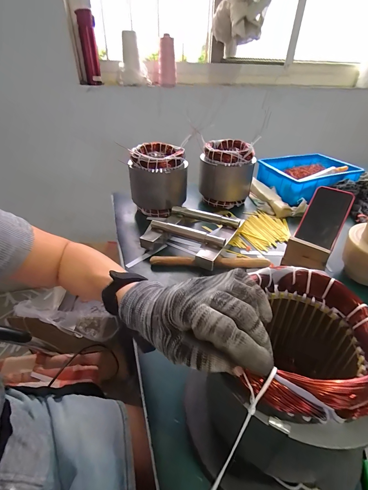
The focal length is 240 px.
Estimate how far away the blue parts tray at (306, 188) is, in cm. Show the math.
Edge pixels: (259, 181), (364, 169)
Physical size ≈ 35.0 cm
Size in the image = √((364 - 259)² + (181 - 169)²) = 106 px
Depth = focal length × physical size / size in the image = 240 × 35.0 / 106 = 79.2 cm
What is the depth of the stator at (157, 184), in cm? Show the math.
Edge pixels: (157, 142), (157, 217)
Physical size ≈ 20.8 cm
Size in the image = 217 - 142 = 75 px
Depth = focal length × physical size / size in the image = 240 × 20.8 / 75 = 66.6 cm
